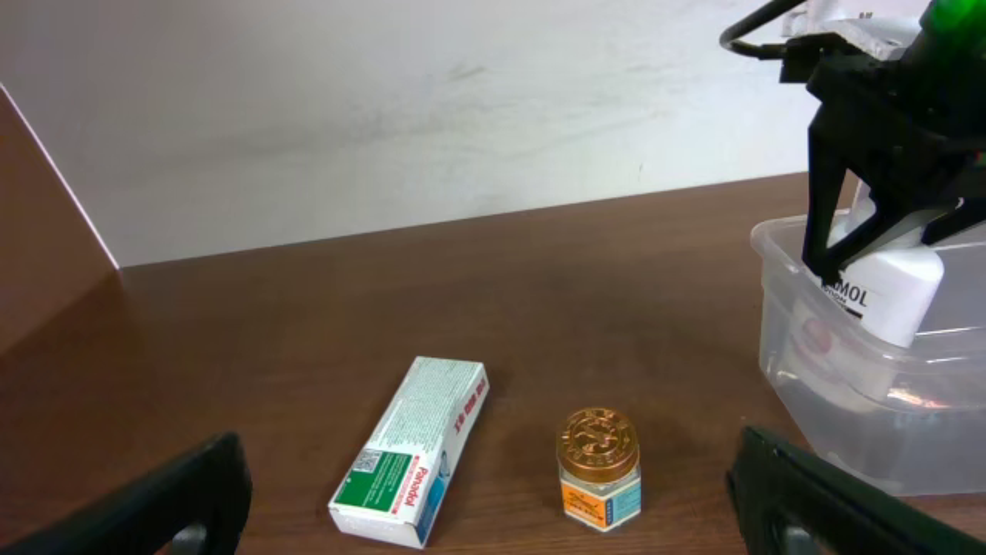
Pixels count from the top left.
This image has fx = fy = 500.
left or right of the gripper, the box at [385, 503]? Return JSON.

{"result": "left"}

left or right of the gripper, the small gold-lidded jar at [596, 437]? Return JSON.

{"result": "right"}

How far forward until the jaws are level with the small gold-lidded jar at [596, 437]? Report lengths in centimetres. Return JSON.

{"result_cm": 11}

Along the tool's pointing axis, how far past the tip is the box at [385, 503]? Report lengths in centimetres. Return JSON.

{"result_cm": 10}

